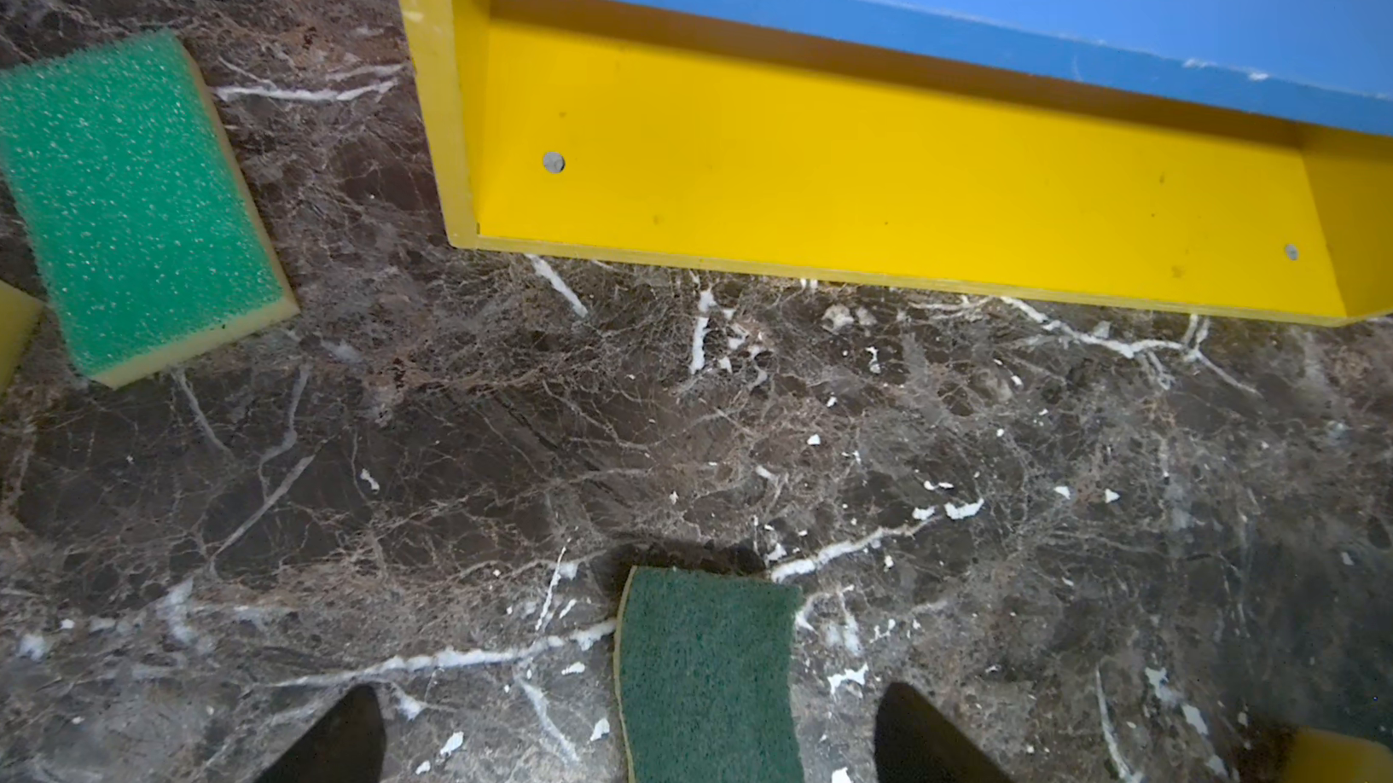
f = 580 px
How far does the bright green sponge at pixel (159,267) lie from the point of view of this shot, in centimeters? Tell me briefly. The distance from the camera to the bright green sponge at pixel (159,267) is 20.9 cm.
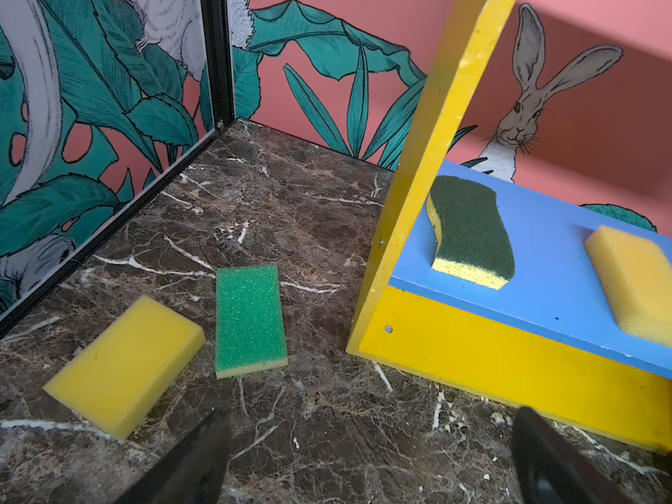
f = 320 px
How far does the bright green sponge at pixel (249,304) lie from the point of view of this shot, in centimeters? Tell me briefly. The distance from the camera to the bright green sponge at pixel (249,304) is 35.5 cm.
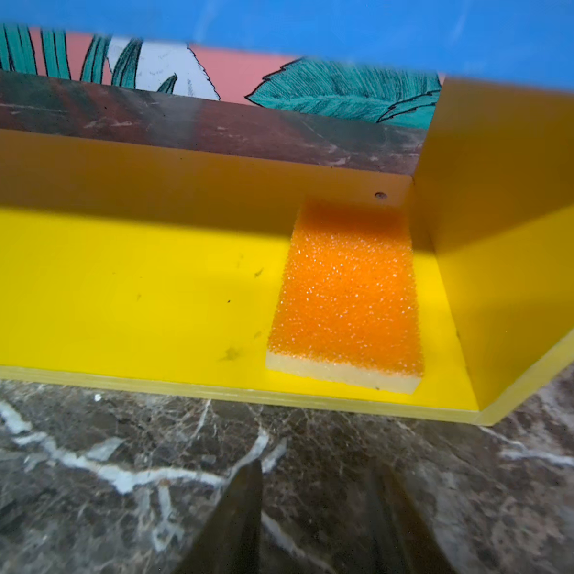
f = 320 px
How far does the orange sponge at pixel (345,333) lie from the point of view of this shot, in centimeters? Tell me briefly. The distance from the camera to the orange sponge at pixel (345,333) is 14.6 cm.
